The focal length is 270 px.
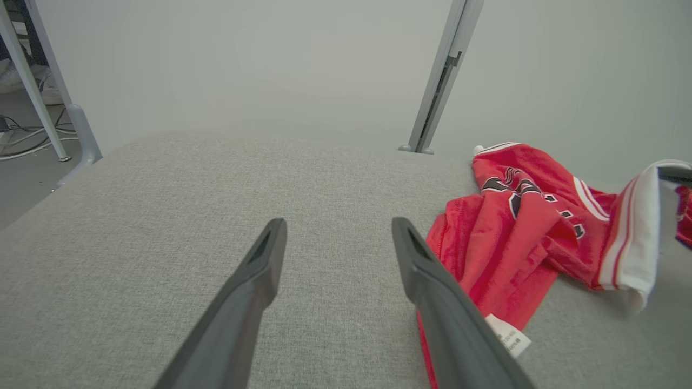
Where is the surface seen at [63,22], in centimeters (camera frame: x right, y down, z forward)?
(-69.0, -45.0, 59.0)

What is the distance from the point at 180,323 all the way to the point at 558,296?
1.011 ft

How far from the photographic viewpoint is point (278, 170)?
1.107 ft

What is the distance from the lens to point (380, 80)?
69.5 cm

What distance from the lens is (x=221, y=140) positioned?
1.332 feet

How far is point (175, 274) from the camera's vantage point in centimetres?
20.3

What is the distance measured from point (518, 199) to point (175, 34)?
802 mm

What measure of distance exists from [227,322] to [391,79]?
29.28 inches

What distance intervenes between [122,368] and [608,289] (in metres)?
0.38

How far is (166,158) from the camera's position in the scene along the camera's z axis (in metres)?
0.34

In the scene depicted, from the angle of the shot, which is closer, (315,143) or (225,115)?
(315,143)

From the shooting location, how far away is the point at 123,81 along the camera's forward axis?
2.240ft

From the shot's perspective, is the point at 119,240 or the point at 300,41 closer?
the point at 119,240

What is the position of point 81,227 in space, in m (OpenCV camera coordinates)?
(-0.241, 0.019, 0.231)

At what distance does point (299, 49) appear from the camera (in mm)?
650

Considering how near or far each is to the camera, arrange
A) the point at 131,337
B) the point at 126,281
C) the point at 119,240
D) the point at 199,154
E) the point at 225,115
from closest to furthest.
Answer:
the point at 131,337 < the point at 126,281 < the point at 119,240 < the point at 199,154 < the point at 225,115

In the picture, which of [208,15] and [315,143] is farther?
[208,15]

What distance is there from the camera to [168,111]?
73.7cm

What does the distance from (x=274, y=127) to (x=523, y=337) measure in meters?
0.75

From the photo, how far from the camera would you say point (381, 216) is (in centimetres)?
28.6

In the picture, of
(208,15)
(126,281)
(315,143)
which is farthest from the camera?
(208,15)

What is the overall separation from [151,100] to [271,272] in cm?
87.9

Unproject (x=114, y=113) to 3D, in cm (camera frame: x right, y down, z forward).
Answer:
(-66.9, -27.1, 73.6)
